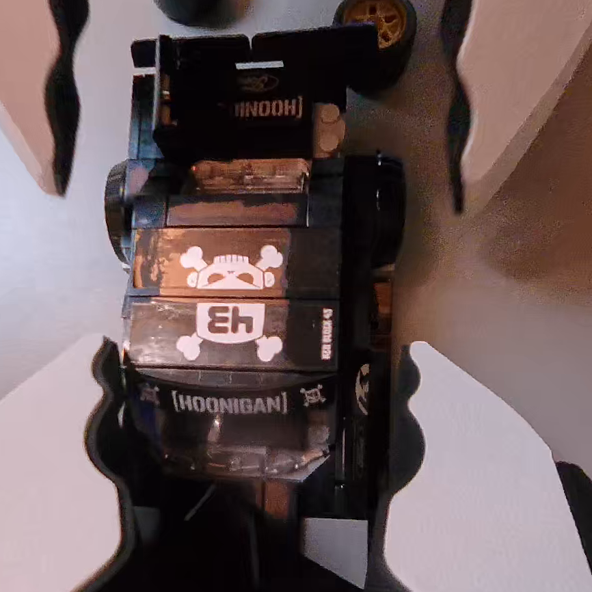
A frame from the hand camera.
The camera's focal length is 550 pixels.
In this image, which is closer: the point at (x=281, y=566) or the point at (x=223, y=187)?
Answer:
the point at (x=281, y=566)
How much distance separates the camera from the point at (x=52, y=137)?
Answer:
11.7cm
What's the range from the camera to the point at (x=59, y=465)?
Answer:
8.1cm
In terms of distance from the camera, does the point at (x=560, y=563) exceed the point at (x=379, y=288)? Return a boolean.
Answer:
false
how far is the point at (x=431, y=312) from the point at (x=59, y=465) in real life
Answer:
11.4cm
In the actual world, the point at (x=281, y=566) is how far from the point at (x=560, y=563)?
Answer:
6.6cm
